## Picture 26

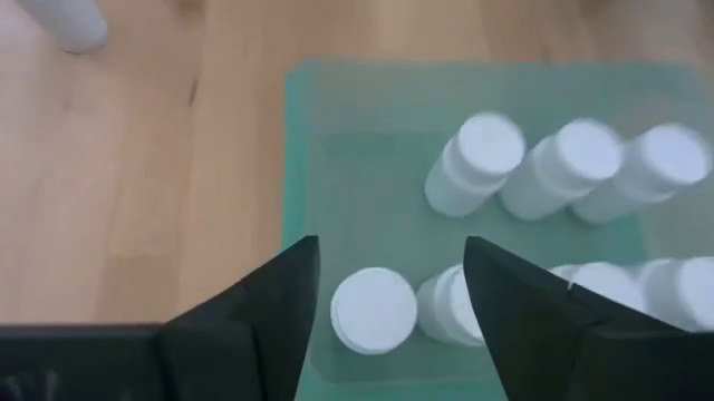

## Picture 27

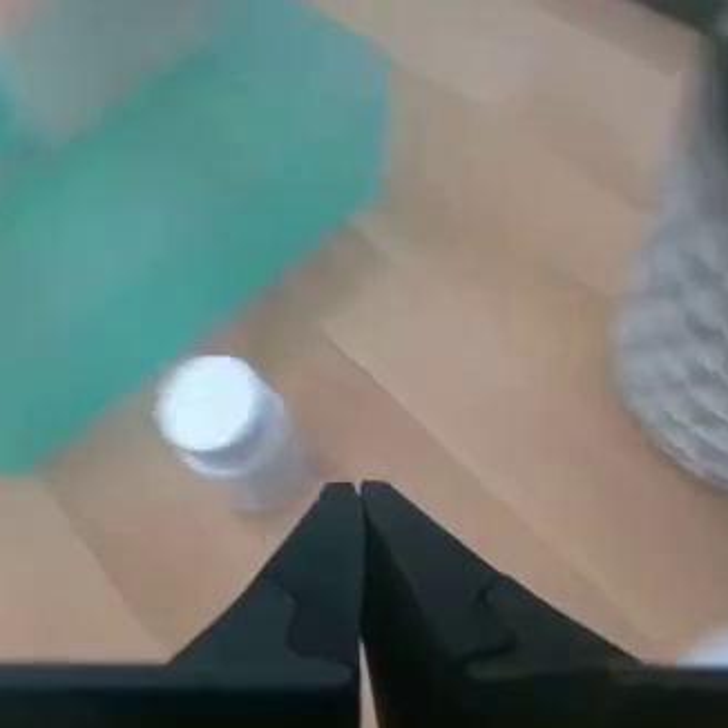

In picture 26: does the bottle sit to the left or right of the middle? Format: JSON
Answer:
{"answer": "right"}
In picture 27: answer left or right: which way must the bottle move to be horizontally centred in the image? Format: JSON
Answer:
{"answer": "right"}
